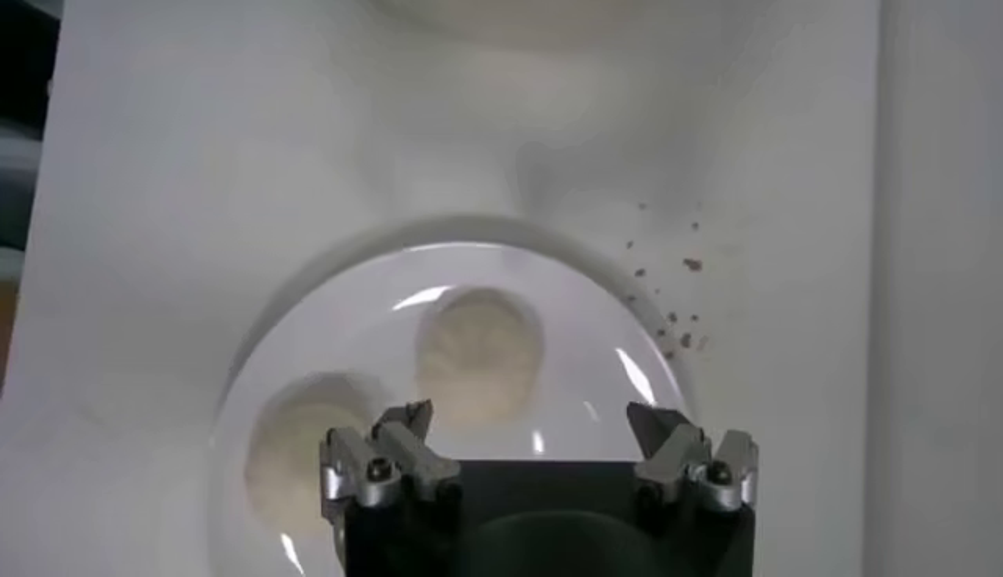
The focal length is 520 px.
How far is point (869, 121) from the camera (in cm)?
40.7
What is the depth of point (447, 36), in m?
0.37
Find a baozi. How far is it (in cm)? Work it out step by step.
Pixel: (478, 353)
Endpoints: (479, 289), (479, 425)
Span in the image = 425 − 289 = 136 px
True span ≈ 9.2 cm
Depth = focal length × true span ÷ span in the image = 520 × 9.2 ÷ 136 = 35.2 cm
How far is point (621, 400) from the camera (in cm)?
36.2
